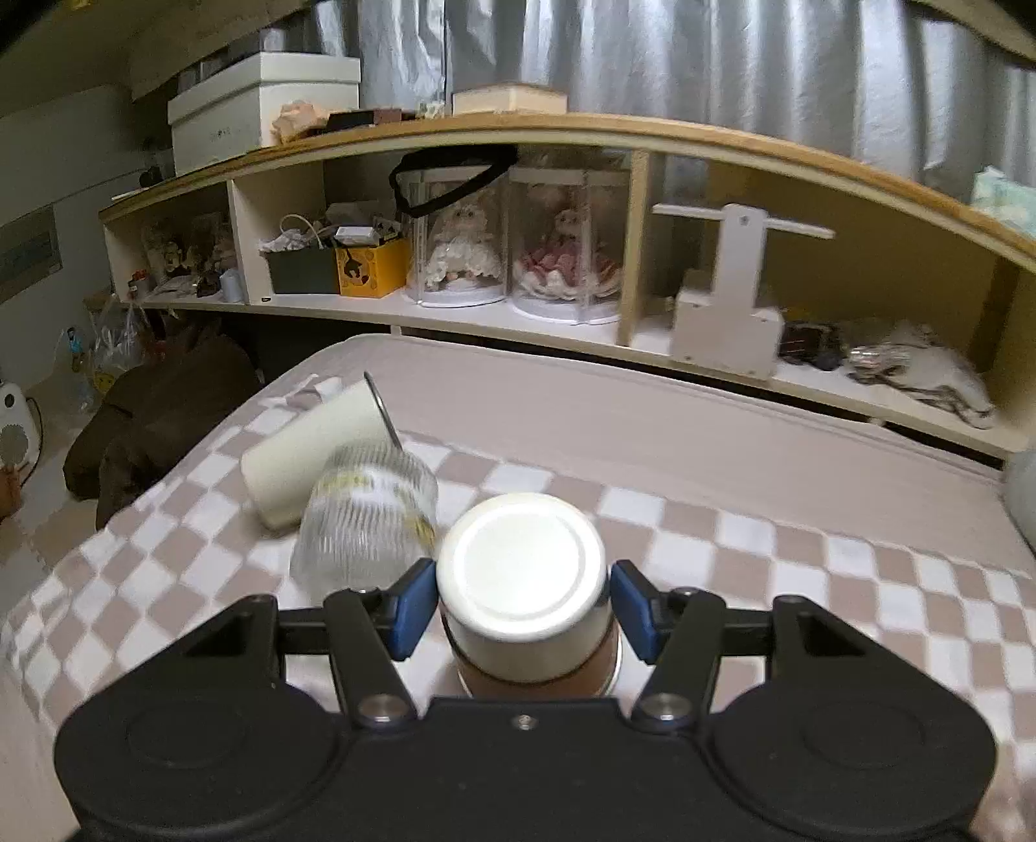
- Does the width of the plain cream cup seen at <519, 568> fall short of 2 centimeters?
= no
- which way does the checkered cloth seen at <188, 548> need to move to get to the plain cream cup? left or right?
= right
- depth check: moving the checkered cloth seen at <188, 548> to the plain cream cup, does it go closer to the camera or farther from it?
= closer
